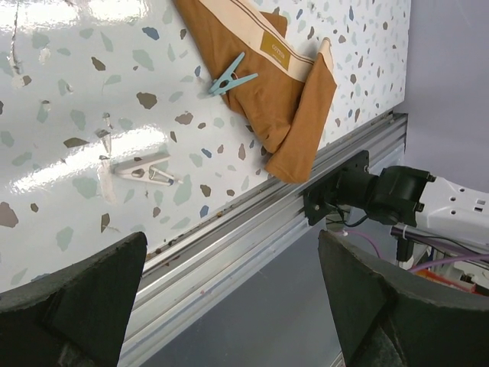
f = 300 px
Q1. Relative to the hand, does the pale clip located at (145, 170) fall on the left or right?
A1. Left.

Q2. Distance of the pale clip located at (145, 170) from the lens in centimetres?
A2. 27.7 cm.

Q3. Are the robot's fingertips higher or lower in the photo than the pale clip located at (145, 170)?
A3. Lower.

